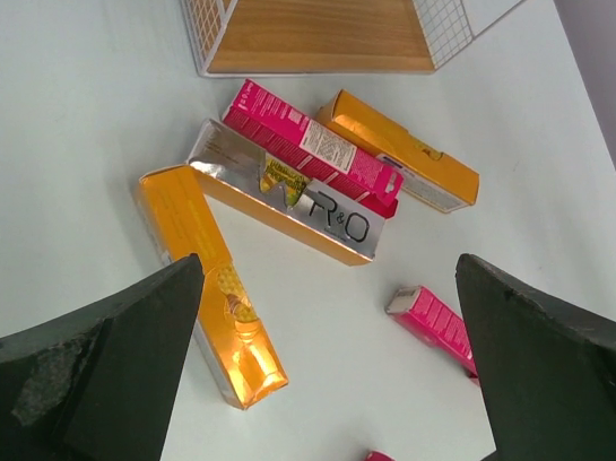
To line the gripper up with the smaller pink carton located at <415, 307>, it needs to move 3.2 inches to the right.
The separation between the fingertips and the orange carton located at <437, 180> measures 13.2 inches.
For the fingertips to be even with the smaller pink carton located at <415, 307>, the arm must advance 4.6 inches.
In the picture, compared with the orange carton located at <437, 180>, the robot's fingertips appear lower.
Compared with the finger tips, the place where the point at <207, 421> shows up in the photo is lower.
